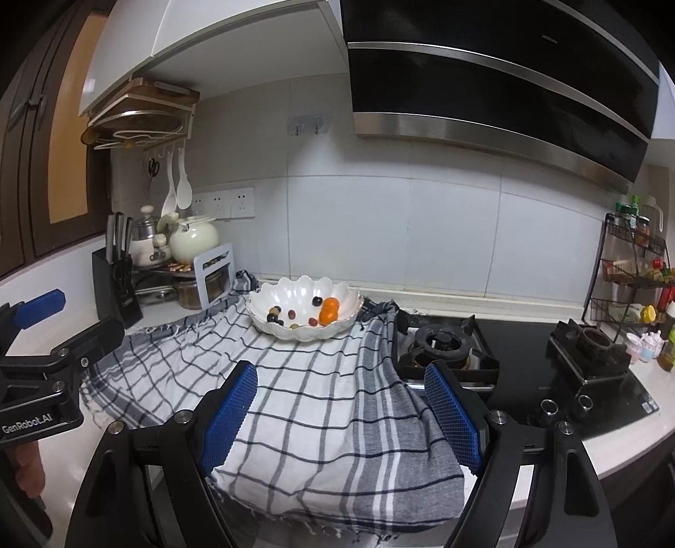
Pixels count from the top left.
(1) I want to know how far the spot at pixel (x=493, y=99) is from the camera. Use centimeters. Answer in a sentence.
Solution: Looking through the camera, the spot at pixel (x=493, y=99) is about 40 cm away.
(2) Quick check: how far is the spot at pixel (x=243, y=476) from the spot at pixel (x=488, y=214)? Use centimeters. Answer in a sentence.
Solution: distance from the spot at pixel (x=243, y=476) to the spot at pixel (x=488, y=214) is roughly 77 cm
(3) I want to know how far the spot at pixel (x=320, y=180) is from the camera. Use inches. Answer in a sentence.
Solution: The distance between the lens and the spot at pixel (x=320, y=180) is 27 in.
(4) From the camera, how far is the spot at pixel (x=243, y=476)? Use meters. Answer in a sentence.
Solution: From the lens, the spot at pixel (x=243, y=476) is about 0.24 m away.
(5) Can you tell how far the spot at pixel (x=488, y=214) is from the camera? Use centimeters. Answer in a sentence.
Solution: From where the picture was taken, the spot at pixel (x=488, y=214) is about 61 cm away.
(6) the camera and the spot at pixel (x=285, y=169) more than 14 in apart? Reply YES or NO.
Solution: YES
